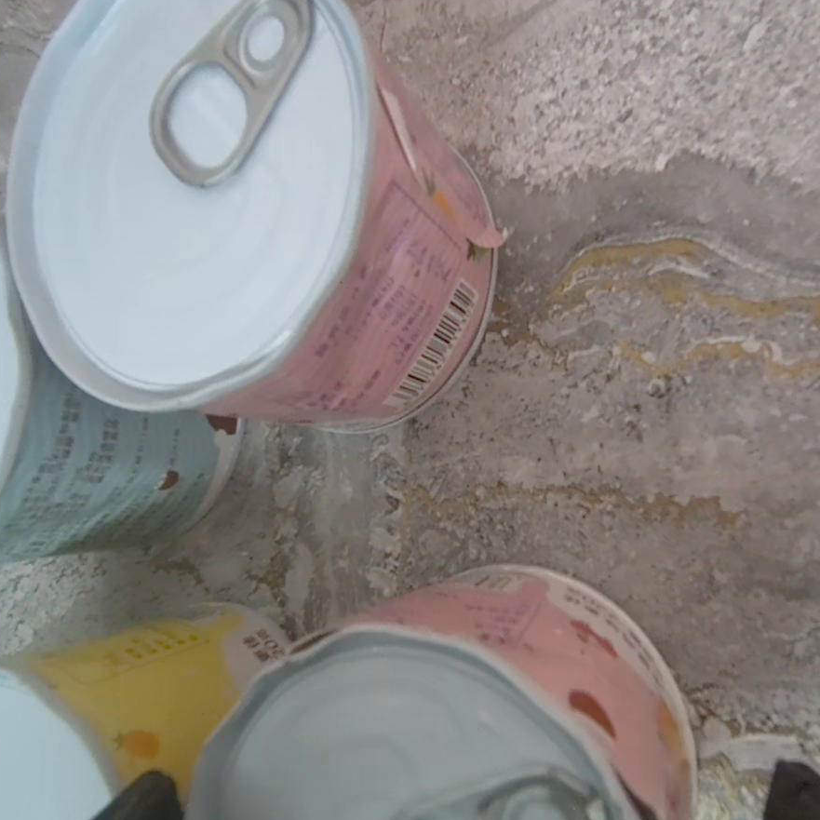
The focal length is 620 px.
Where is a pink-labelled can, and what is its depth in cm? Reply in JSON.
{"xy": [256, 240], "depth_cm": 9.7}
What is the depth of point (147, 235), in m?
0.105
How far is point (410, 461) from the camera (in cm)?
15.3
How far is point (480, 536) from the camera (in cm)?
14.6
